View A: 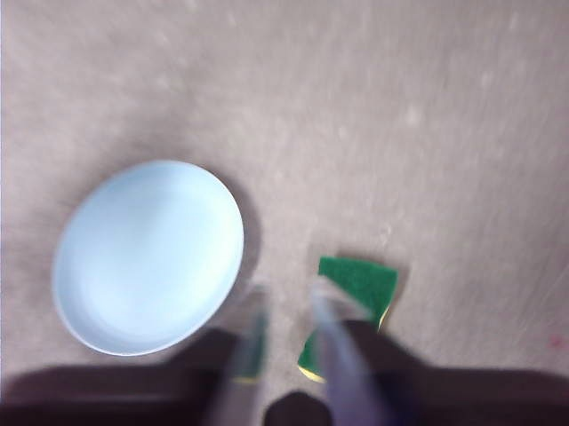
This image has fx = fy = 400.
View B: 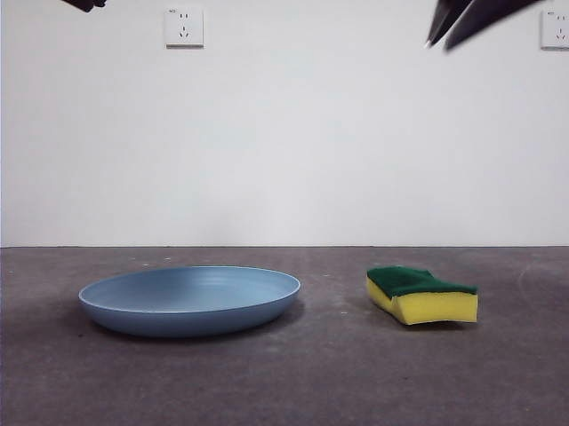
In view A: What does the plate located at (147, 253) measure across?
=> About 0.200 m.
